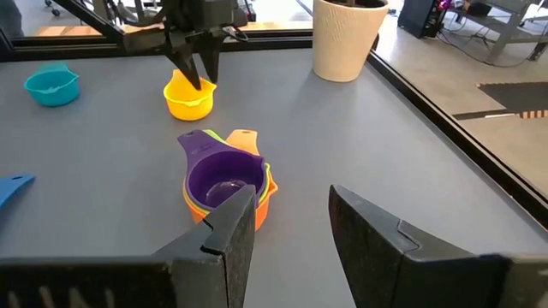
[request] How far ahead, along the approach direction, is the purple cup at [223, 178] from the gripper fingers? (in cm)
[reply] 18.9 centimeters
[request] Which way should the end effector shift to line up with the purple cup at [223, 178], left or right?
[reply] Left
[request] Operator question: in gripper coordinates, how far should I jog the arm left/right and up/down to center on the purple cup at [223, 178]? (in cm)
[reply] 6.6 centimeters left and 7.5 centimeters down
